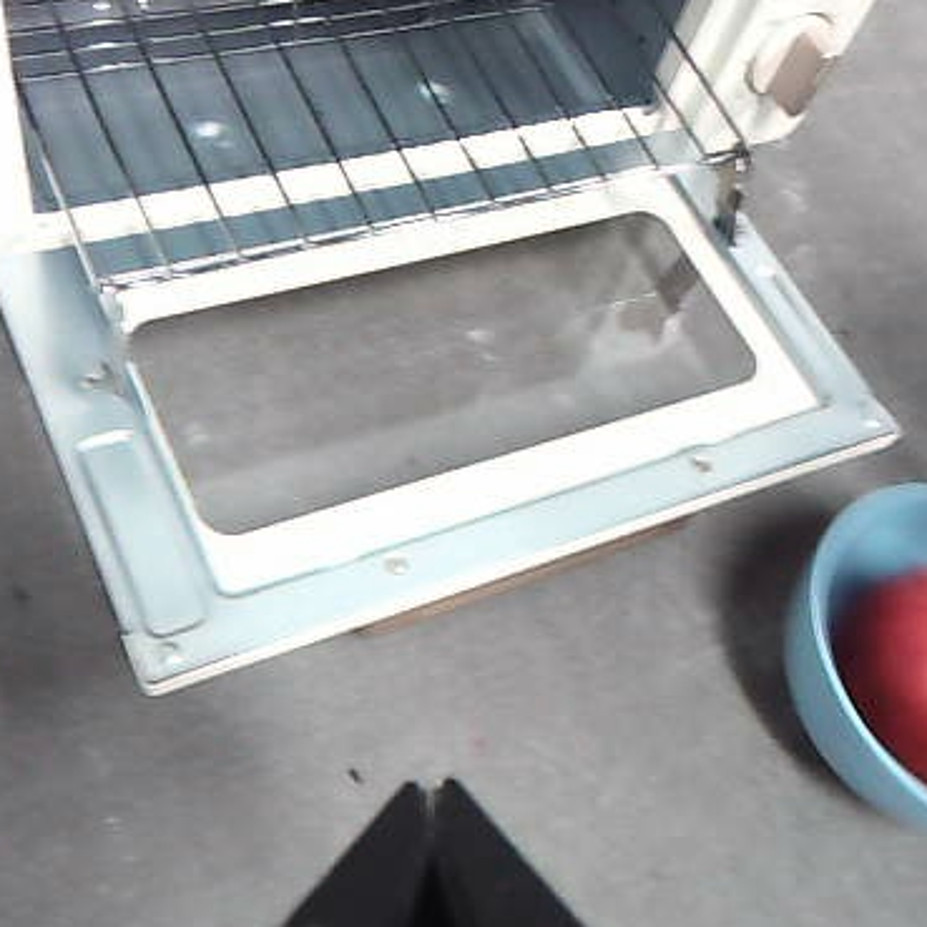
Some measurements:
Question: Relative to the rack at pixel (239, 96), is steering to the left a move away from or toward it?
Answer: toward

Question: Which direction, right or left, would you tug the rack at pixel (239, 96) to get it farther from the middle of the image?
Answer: left

